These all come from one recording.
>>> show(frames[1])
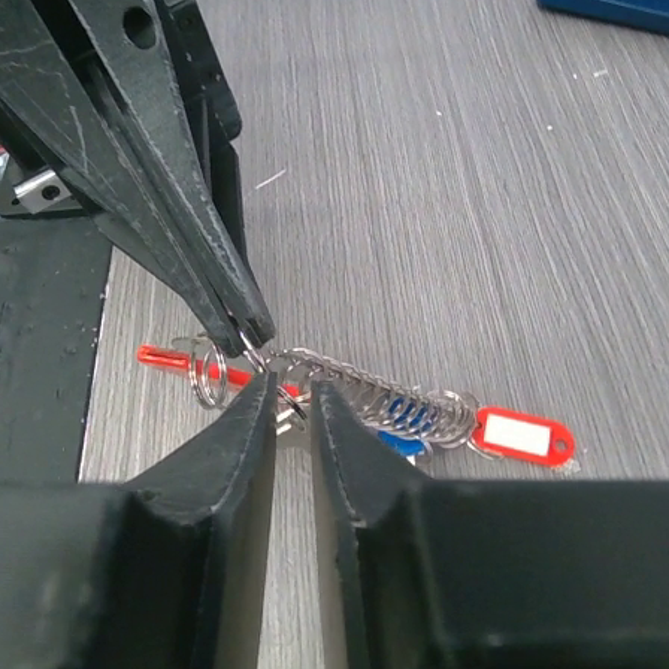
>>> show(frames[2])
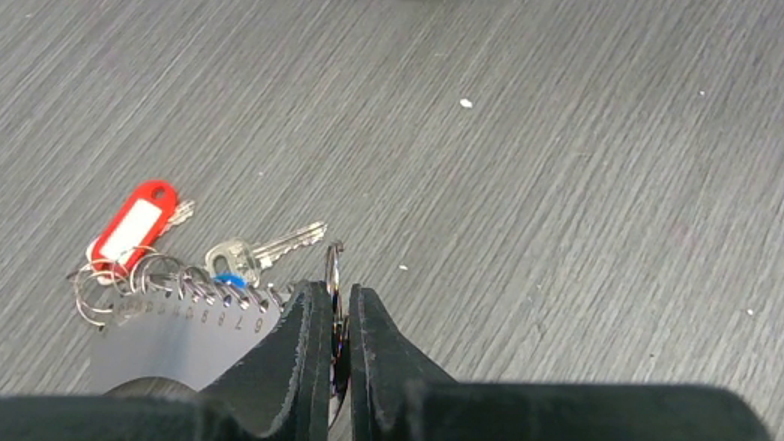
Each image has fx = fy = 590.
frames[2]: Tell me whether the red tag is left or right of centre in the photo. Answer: Left.
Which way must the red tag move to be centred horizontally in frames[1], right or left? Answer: Left.
